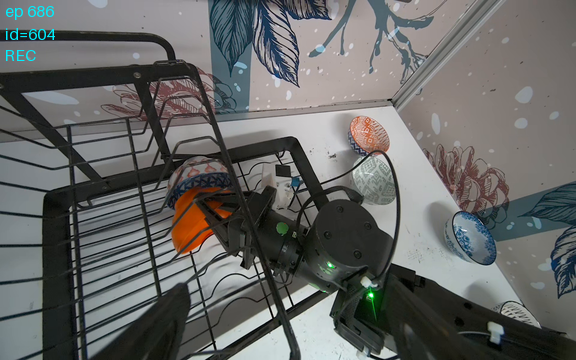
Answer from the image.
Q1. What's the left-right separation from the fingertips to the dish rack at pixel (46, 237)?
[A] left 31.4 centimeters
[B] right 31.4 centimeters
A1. [A]

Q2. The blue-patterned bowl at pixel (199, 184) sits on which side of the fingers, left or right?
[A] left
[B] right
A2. [A]

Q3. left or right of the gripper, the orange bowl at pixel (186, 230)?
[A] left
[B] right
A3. [A]

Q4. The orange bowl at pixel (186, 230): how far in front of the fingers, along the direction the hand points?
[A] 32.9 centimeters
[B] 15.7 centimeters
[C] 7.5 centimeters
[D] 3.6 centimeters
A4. [B]

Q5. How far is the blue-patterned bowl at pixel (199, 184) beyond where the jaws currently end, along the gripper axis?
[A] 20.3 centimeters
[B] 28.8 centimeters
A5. [A]

